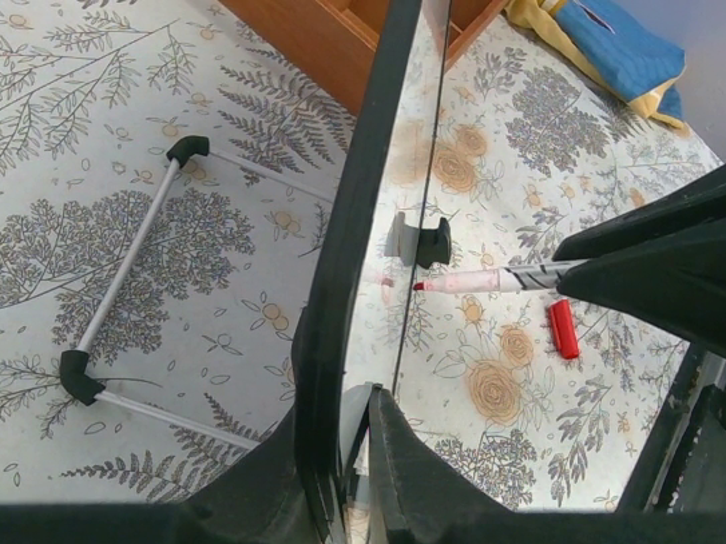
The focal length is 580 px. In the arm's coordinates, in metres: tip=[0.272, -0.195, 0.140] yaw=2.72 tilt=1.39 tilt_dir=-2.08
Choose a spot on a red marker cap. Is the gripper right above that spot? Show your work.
Red marker cap: pixel (563, 333)
Where the gripper would land: (225, 498)
Error right in the image ≈ 0.217 m
Error up in the image ≈ 0.128 m
Image right, in the arm's axes = (cos(yaw), sin(yaw)) = (cos(2.72), sin(2.72)) = (-0.912, 0.409)
Image up, in the arm's axes = (-sin(yaw), cos(yaw)) = (-0.409, -0.912)
Move = error right × image right + error up × image up = 0.217 × (-0.912, 0.409) + 0.128 × (-0.409, -0.912) = (-0.250, -0.028) m
Target = tip + move = (0.272, -0.195) + (-0.250, -0.028) = (0.022, -0.223) m
Distance to move = √((-0.250)² + (-0.028)²) = 0.252 m
Lined up (within 0.02 m)? 0.252 ≥ 0.02, so no
